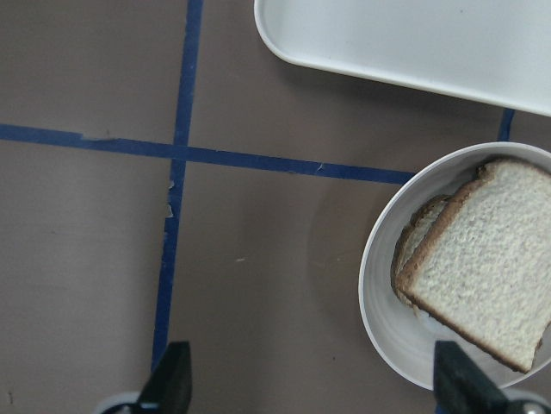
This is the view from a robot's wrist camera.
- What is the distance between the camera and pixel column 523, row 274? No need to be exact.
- 27 centimetres.
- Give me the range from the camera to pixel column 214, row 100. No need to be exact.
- 26 centimetres.
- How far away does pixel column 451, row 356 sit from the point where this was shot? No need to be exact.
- 13 centimetres.
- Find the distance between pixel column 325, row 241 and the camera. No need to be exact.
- 29 centimetres.
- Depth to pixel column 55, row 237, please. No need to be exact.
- 27 centimetres.
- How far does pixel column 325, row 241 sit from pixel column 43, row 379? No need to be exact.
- 23 centimetres.
